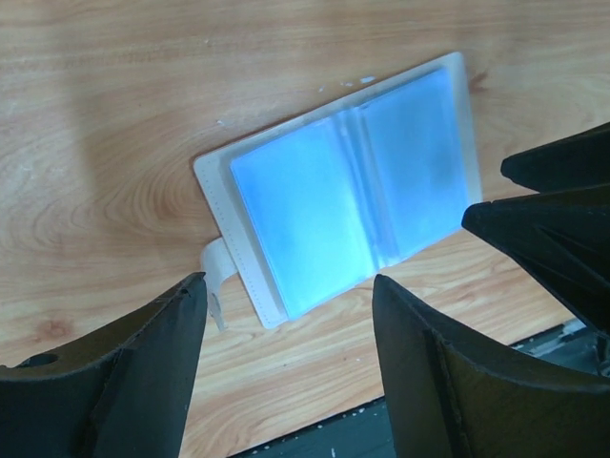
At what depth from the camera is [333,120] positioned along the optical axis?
0.21 m

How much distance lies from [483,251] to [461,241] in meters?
0.02

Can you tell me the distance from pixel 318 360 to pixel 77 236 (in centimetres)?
15.6

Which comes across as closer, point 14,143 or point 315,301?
point 14,143

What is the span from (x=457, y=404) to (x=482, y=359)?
11 mm

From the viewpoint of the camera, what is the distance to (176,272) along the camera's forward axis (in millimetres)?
204

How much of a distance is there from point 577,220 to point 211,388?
197 millimetres

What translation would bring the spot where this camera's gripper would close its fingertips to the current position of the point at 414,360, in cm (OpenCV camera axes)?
(3.2, 1.2, -5.1)

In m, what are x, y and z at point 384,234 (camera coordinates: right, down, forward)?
(0.045, 0.003, 0.236)

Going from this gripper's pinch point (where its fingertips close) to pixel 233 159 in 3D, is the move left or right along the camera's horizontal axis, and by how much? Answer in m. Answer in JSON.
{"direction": "left", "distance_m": 0.028}

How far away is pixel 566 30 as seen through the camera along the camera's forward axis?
0.26 m

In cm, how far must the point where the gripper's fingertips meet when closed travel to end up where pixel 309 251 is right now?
7.1

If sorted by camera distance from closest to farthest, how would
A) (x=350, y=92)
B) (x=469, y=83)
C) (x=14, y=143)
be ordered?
(x=14, y=143)
(x=350, y=92)
(x=469, y=83)

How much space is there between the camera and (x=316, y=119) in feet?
0.68

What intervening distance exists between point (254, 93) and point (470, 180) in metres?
0.14

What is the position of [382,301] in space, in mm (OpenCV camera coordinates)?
(25, 23, 133)

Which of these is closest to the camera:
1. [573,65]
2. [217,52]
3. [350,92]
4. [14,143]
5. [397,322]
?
[397,322]

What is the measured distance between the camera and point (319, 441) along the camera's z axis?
0.903 feet

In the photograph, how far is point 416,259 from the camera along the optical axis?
26.8cm

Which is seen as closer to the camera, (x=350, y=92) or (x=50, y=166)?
(x=50, y=166)

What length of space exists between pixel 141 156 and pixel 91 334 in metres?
0.11

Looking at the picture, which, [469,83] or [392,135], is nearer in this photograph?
[392,135]

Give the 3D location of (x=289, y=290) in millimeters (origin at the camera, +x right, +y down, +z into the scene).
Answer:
(-9, 33, 221)

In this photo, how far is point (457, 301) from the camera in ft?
0.96

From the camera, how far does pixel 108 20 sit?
0.533 ft

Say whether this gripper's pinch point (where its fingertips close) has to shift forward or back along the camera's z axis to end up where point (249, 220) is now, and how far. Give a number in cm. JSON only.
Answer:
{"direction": "forward", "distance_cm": 5.7}

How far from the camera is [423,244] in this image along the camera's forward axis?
25.1 cm
